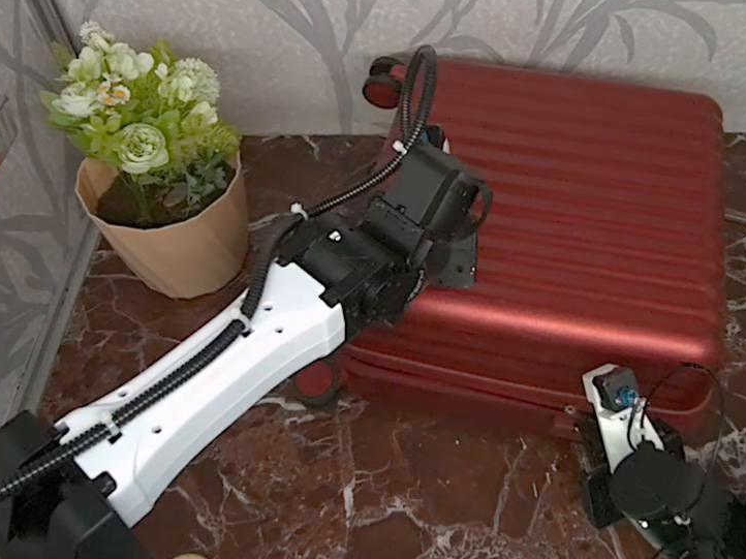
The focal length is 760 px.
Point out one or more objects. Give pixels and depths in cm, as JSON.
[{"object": "beige slotted plastic scoop", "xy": [743, 186], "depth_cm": 117.8}]
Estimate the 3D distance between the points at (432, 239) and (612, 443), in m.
0.256
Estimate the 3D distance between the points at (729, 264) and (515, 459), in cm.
42.5
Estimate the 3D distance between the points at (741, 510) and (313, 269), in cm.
38.3
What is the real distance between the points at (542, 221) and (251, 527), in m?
0.470
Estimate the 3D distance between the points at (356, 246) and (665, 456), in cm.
28.6
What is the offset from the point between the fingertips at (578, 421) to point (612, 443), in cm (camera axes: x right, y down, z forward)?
1.1, -1.0, -10.6
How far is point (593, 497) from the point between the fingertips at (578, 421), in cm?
10.9
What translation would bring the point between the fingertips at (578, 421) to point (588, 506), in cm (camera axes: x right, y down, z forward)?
-0.9, 4.8, -10.0
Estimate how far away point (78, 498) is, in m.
0.411
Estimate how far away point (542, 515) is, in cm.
85.8
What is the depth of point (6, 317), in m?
0.999
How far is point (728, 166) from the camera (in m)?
1.201
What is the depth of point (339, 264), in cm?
53.0
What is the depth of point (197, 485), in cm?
88.0
